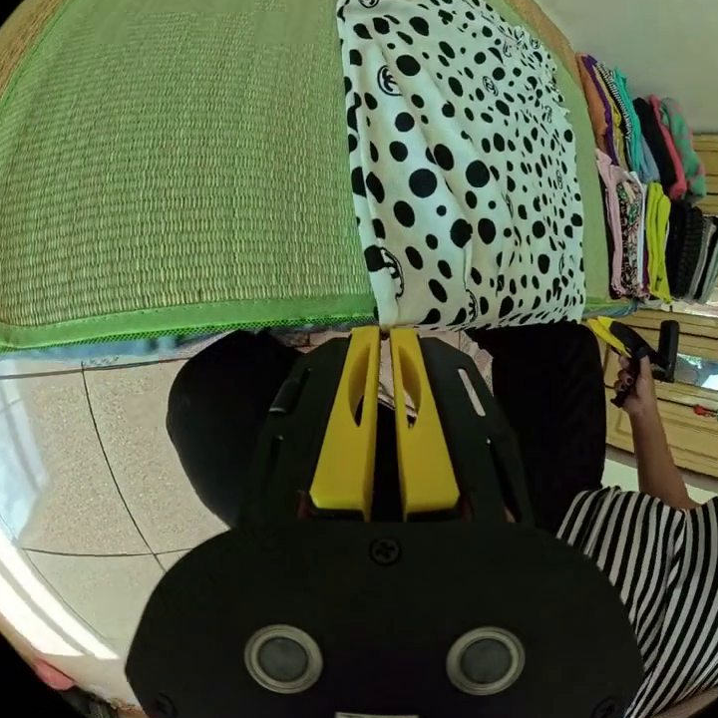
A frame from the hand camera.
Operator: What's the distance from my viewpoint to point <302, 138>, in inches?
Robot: 7.4 inches
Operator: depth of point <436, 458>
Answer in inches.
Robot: 2.8 inches
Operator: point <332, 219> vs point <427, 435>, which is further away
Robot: point <332, 219>
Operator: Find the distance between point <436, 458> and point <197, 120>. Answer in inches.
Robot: 10.3 inches
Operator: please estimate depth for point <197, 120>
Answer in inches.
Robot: 5.7 inches
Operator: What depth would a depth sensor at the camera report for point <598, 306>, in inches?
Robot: 23.3 inches
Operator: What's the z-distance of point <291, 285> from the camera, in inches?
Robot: 8.1 inches
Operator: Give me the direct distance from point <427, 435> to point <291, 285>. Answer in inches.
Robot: 6.5 inches
